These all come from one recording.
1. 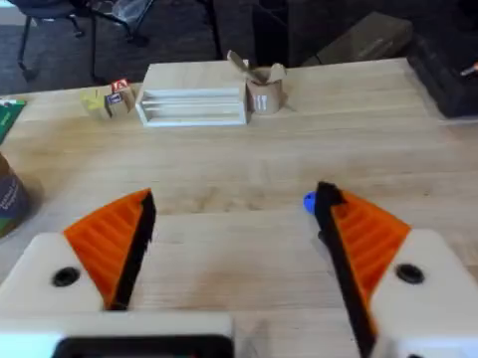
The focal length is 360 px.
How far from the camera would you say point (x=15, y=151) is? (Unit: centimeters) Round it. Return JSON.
{"result_cm": 66}
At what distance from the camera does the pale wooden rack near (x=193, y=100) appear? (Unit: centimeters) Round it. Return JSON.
{"result_cm": 63}
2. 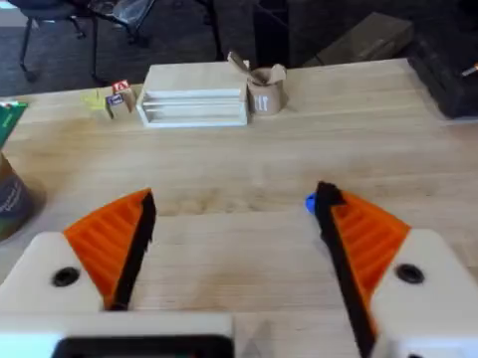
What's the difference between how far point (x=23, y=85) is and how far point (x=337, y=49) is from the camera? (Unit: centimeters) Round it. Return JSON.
{"result_cm": 38}
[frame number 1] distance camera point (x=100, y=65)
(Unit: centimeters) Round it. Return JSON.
{"result_cm": 250}
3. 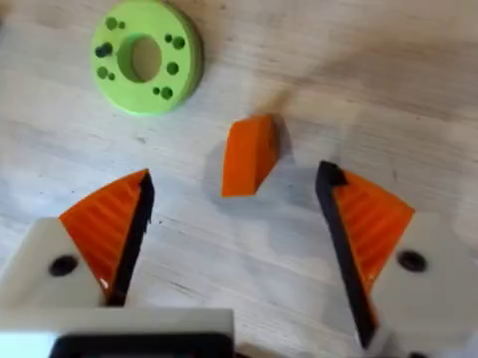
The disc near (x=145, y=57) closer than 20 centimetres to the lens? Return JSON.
{"result": false}
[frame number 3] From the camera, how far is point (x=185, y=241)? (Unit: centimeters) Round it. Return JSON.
{"result_cm": 33}
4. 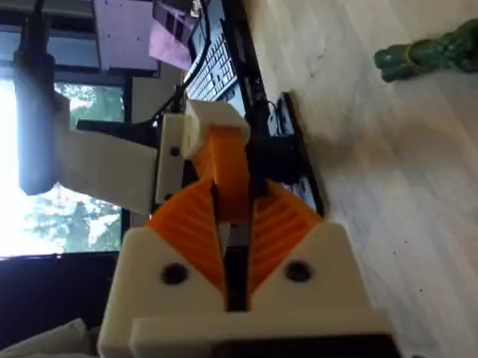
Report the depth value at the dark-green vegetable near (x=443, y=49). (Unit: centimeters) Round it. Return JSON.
{"result_cm": 24}
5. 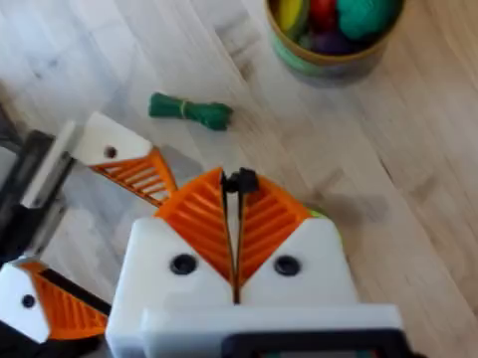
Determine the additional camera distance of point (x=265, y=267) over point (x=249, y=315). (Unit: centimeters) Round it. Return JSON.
{"result_cm": 3}
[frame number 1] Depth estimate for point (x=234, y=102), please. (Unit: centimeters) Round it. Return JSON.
{"result_cm": 61}
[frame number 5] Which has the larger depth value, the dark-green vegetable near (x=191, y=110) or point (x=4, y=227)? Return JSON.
{"result": "dark-green vegetable near (x=191, y=110)"}
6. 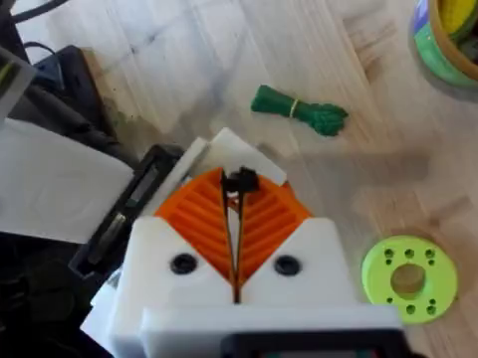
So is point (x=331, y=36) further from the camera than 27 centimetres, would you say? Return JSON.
{"result": true}
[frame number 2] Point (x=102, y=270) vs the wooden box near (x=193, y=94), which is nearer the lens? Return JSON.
{"result": "point (x=102, y=270)"}
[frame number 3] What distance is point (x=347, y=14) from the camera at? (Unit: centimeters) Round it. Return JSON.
{"result_cm": 27}
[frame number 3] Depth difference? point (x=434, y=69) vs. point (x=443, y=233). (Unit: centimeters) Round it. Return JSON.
{"result_cm": 8}
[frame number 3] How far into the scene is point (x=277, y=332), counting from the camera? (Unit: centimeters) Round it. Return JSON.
{"result_cm": 32}
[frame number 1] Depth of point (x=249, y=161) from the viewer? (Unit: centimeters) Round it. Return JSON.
{"result_cm": 58}
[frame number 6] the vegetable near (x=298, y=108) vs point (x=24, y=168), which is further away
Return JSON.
{"result": "vegetable near (x=298, y=108)"}
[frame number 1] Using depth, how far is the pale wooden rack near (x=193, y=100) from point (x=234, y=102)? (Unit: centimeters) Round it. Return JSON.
{"result_cm": 7}
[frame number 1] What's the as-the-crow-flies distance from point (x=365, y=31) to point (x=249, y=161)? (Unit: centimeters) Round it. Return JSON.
{"result_cm": 192}
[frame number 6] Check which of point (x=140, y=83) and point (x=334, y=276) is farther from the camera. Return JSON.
{"result": "point (x=140, y=83)"}
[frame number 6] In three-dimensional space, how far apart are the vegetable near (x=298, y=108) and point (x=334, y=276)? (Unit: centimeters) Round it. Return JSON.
{"result_cm": 28}
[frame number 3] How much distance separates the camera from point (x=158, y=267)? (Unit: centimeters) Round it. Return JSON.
{"result_cm": 34}
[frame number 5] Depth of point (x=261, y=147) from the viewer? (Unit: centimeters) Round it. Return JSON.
{"result_cm": 46}
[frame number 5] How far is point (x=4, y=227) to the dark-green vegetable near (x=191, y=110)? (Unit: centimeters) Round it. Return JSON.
{"result_cm": 24}
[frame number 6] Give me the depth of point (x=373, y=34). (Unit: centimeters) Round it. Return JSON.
{"result_cm": 40}
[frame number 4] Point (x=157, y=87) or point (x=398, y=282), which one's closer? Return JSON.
{"result": "point (x=398, y=282)"}
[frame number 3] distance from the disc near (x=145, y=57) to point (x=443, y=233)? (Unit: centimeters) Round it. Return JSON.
{"result_cm": 25}
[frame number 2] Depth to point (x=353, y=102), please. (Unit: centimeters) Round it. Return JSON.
{"result_cm": 64}
